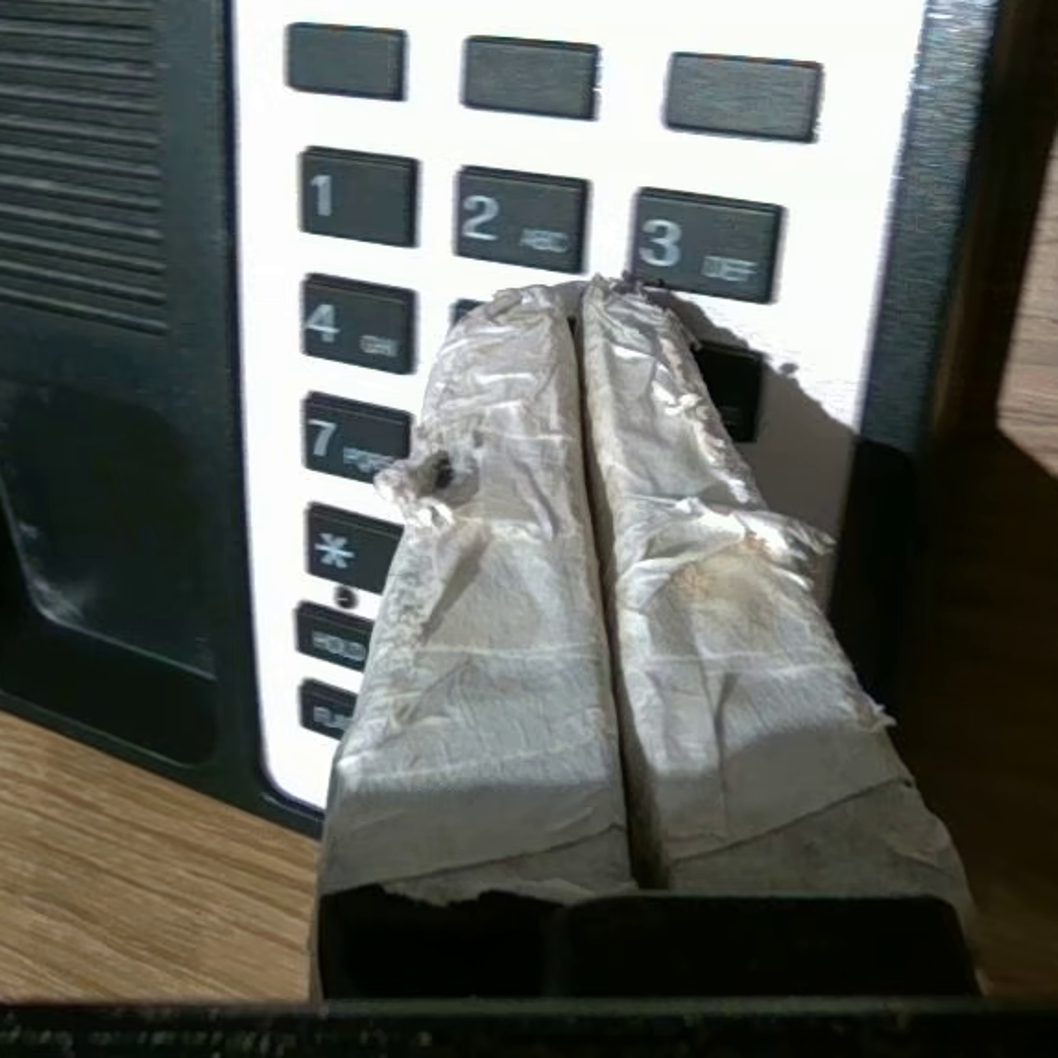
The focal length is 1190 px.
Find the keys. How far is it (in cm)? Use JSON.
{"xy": [538, 226], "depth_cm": 12.6}
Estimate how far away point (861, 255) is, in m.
0.112
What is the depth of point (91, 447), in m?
0.173
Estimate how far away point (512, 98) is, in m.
0.123
